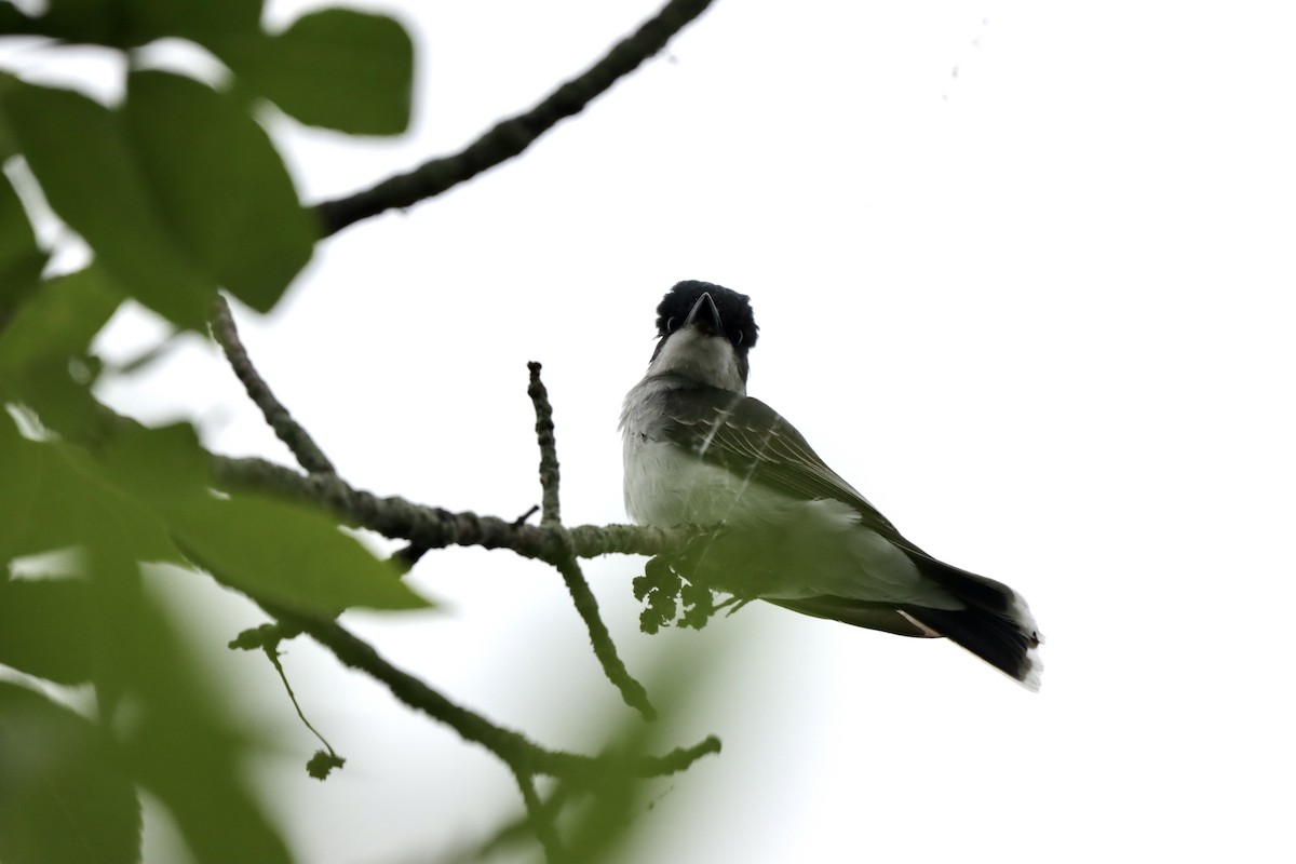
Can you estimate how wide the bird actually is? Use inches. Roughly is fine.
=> 3 inches
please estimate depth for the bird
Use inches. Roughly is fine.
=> 23 inches
